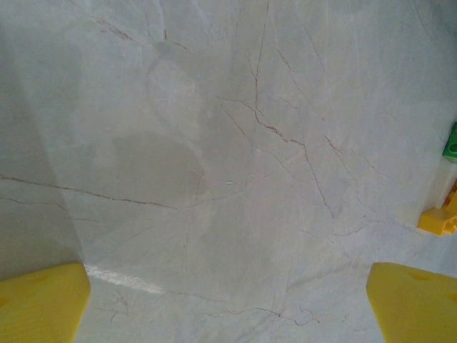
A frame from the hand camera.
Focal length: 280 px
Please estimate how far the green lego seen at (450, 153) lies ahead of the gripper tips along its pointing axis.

155 millimetres

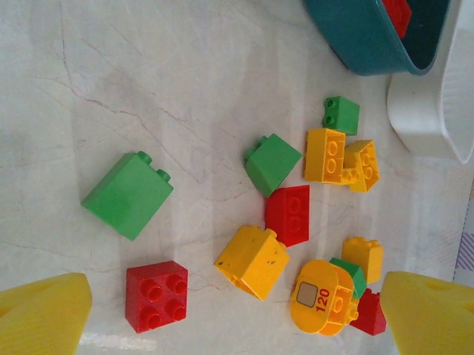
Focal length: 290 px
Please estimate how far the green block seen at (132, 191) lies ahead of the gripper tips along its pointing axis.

70 millimetres

